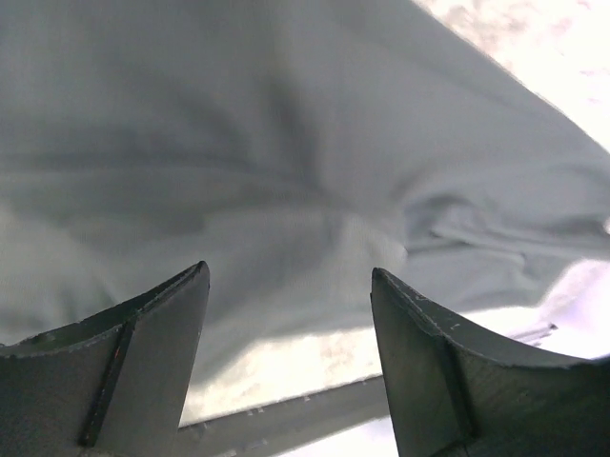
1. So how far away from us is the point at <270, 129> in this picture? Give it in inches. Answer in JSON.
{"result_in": 6.4}
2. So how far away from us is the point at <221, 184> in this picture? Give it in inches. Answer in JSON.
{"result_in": 6.5}
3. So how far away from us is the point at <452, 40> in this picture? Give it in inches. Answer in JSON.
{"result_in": 6.9}
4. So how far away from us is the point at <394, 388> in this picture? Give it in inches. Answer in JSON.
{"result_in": 4.4}
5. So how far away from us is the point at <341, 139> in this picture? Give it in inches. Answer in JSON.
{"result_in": 7.2}
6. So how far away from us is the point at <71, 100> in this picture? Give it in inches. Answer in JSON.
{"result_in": 4.8}
